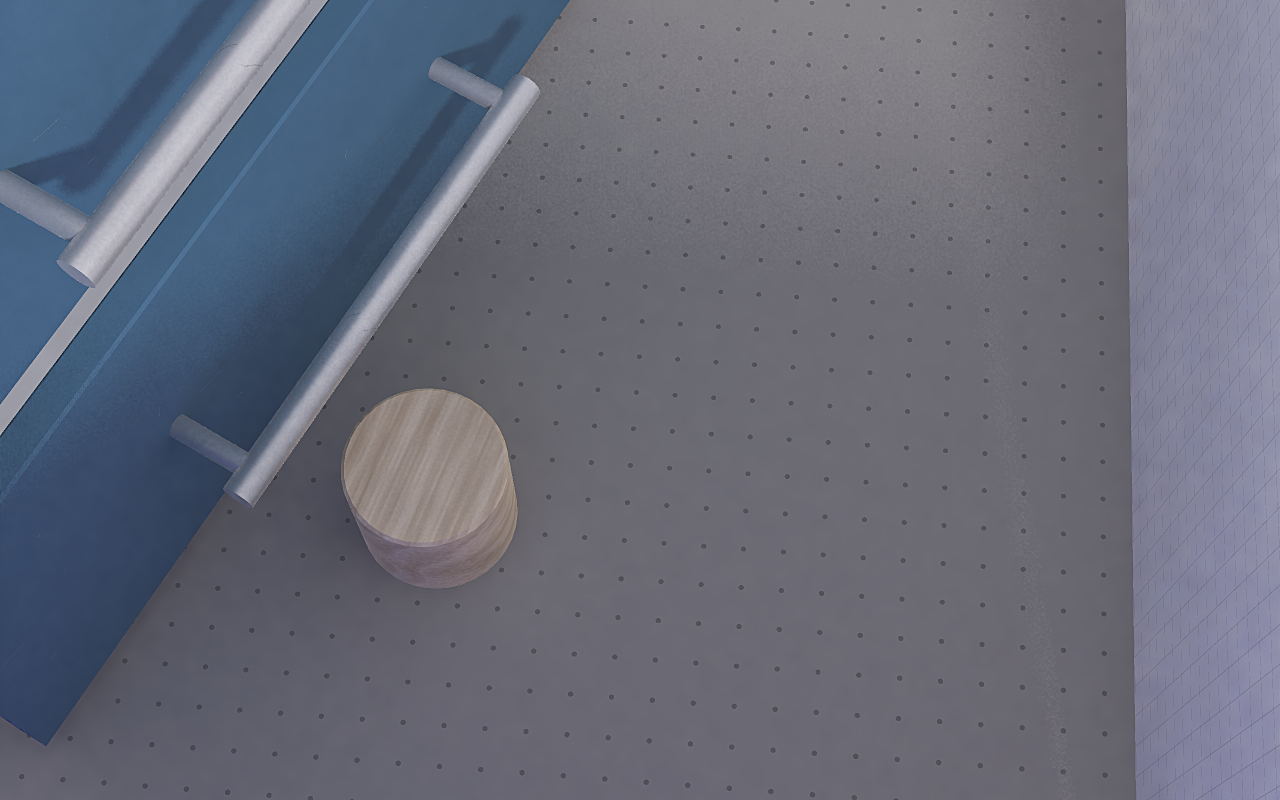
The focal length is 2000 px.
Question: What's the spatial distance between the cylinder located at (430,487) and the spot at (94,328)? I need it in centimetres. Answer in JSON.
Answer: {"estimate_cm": 13.2}

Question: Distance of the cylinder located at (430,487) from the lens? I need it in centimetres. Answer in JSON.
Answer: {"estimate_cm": 64.8}

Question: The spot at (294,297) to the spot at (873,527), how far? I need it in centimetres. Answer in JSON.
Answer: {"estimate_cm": 21.4}

